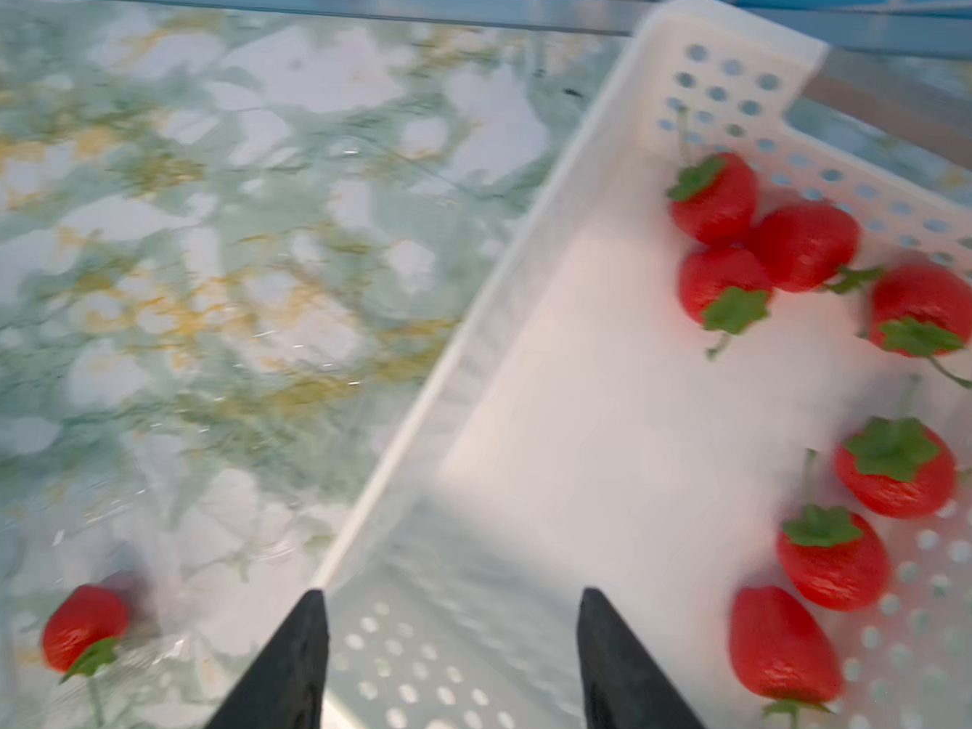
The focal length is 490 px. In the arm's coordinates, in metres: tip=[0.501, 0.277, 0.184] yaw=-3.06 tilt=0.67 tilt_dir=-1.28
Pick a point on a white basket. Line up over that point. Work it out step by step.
White basket: at (582, 381)
Spot straight below the gripper: (491, 507)
Gap right in the picture ≈ 0.049 m
Gap up in the picture ≈ 0.061 m
Picture right, in the arm's axes = (cos(yaw), sin(yaw)) = (cos(-3.06), sin(-3.06)) = (-0.997, -0.082)
Picture up, in the arm's axes = (-sin(yaw), cos(yaw)) = (0.082, -0.997)
Move = gap right × picture right + gap up × picture up = 0.049 × (-0.997, -0.082) + 0.061 × (0.082, -0.997) = (-0.044, -0.065) m
Target = tip + move = (0.501, 0.277) + (-0.044, -0.065) = (0.457, 0.212) m
Length of the move = √((-0.044)² + (-0.065)²) = 0.078 m
Lined up to begin with (within 0.02 m)? 0.078 ≥ 0.02, so no
